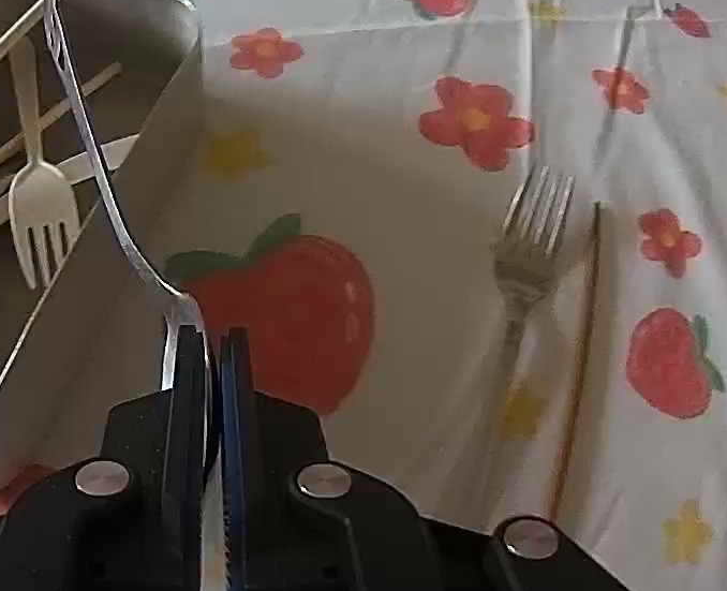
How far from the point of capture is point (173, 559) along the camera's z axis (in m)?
0.073

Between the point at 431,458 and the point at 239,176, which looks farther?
the point at 239,176

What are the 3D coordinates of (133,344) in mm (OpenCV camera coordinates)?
(-83, 19, 231)

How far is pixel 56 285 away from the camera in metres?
0.180

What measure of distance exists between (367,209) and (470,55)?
0.381ft

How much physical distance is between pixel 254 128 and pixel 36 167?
0.101 meters

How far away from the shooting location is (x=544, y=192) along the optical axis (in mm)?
292

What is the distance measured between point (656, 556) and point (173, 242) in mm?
230

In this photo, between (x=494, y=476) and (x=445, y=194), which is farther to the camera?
(x=445, y=194)

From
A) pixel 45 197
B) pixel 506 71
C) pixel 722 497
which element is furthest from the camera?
pixel 506 71

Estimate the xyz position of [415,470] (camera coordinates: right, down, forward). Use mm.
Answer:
(20, 62, 229)

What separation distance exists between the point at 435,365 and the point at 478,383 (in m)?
0.018

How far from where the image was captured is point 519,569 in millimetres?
73

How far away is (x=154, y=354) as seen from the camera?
0.231m

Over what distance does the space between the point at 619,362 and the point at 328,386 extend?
0.121m

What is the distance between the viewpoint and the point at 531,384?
25.0 centimetres

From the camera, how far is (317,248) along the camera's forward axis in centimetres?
26.2

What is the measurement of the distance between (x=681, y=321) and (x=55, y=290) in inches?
9.94

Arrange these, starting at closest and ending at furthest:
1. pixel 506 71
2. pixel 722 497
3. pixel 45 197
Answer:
1. pixel 45 197
2. pixel 722 497
3. pixel 506 71

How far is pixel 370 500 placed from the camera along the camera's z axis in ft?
0.266

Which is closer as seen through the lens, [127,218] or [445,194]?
[127,218]

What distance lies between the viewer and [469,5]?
346 mm

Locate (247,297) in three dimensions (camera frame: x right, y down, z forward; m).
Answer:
(-0.044, 0.001, 0.248)
